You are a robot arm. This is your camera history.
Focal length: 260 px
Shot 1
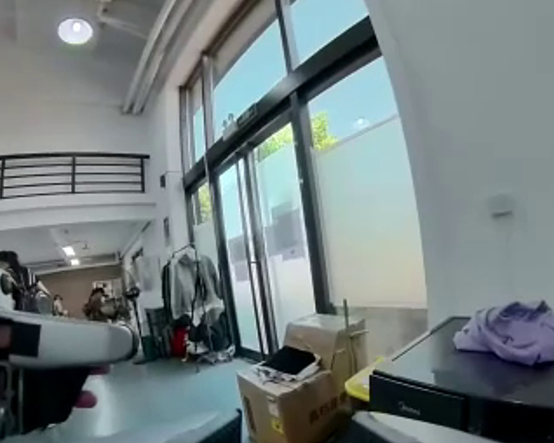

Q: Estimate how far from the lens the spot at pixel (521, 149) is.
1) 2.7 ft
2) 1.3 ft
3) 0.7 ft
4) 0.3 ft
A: 1
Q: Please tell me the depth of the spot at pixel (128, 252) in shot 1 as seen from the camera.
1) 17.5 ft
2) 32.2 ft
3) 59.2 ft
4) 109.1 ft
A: 1
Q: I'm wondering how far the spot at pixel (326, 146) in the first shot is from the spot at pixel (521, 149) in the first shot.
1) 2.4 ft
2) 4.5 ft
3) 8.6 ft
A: 2
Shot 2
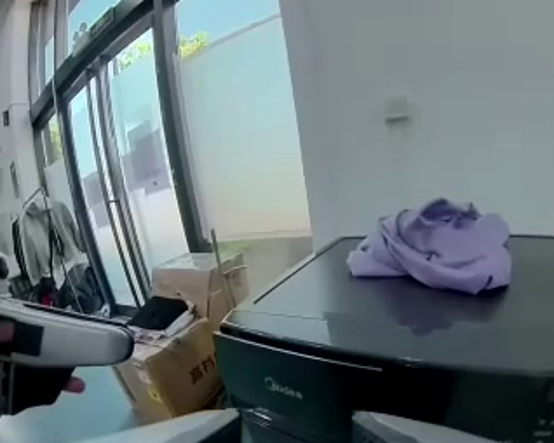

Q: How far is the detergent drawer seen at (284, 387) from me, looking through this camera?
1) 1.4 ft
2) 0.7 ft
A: 2
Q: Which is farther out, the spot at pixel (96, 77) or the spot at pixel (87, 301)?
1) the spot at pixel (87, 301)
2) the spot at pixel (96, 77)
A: 1
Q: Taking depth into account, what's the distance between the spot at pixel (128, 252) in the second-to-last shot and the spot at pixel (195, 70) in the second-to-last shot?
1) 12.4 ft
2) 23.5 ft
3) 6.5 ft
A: 1
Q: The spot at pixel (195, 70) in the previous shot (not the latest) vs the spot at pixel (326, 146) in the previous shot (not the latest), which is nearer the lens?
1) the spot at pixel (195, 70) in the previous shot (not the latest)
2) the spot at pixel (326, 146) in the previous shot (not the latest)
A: 2
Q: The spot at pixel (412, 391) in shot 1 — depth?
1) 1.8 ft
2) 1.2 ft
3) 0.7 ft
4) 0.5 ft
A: 2
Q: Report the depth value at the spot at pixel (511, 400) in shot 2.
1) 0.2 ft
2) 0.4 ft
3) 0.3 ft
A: 2
